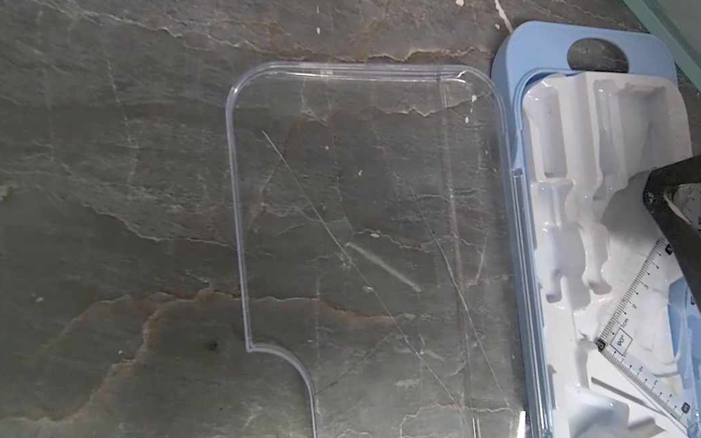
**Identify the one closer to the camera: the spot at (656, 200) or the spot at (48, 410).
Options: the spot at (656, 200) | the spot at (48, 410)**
the spot at (48, 410)

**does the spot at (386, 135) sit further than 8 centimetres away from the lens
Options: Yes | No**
Yes

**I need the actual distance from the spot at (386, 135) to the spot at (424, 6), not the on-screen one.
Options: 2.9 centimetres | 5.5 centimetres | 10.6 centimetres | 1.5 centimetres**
5.5 centimetres

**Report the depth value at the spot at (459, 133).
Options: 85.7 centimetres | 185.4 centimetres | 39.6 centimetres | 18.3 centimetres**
18.3 centimetres

